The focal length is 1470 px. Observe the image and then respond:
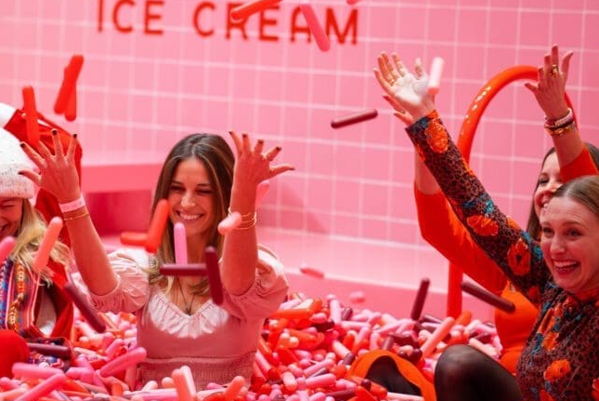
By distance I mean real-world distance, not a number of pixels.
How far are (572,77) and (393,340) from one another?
6.42ft

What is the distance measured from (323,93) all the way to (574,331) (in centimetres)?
352

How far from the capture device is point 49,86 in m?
7.65

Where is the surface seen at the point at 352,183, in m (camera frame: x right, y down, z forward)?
(0.25, -0.08, 6.91)

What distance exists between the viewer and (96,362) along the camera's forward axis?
4.39 meters

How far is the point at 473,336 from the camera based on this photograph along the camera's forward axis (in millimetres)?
5185

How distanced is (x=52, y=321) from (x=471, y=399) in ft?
4.38

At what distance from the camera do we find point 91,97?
24.8 feet

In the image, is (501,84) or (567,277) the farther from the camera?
(501,84)

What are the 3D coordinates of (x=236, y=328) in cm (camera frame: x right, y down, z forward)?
(-17, 35, 404)

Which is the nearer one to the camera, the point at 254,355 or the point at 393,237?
the point at 254,355

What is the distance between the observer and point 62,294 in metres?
4.50

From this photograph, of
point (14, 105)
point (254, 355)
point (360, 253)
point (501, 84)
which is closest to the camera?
point (254, 355)

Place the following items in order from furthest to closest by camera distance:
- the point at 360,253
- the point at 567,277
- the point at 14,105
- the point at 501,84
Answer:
1. the point at 14,105
2. the point at 360,253
3. the point at 501,84
4. the point at 567,277

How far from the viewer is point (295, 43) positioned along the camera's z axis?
22.9 feet

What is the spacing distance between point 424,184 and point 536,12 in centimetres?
266

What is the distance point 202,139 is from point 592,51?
2.69 meters

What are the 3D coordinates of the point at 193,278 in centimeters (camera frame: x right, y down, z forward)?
(-29, 22, 411)

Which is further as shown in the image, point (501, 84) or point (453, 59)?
point (453, 59)

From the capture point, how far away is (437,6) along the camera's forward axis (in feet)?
21.8

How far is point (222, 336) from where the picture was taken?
13.2 ft

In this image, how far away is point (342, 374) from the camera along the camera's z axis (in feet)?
14.9

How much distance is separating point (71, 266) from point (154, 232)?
169cm
